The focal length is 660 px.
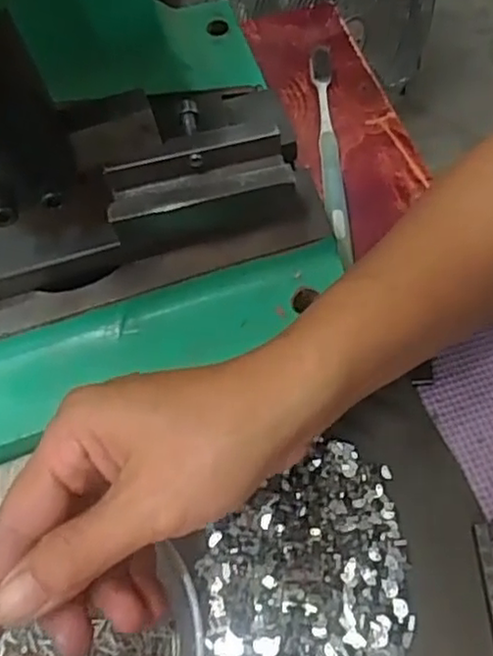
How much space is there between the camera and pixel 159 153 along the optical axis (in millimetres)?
313

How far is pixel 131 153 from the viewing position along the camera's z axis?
12.21 inches

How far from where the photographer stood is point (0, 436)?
326 millimetres

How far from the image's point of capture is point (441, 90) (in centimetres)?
140.7

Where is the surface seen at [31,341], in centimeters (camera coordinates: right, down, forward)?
(-10.2, 0.4, 33.5)

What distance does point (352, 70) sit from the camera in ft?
1.56

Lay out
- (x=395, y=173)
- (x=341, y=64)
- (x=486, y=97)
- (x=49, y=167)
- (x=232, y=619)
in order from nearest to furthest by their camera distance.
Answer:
(x=49, y=167), (x=232, y=619), (x=395, y=173), (x=341, y=64), (x=486, y=97)

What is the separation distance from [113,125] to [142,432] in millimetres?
136

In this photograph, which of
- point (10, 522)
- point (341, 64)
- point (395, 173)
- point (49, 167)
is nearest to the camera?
point (10, 522)

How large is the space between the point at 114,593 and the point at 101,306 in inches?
5.24

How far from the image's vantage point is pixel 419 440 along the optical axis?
1.134ft

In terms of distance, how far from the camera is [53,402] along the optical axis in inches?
13.00

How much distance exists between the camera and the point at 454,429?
1.150 ft

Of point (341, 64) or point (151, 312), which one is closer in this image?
point (151, 312)

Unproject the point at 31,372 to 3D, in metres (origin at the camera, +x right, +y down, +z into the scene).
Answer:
(-0.100, 0.019, 0.333)

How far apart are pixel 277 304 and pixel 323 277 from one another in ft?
0.09

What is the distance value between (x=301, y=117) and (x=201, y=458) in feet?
0.99

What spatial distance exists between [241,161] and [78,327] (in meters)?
0.11

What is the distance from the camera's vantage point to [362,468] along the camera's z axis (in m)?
0.34

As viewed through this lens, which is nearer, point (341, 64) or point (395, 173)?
point (395, 173)

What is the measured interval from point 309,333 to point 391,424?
0.11 meters

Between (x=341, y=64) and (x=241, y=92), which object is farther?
(x=341, y=64)

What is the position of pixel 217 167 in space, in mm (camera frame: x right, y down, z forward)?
(-15, -80, 325)
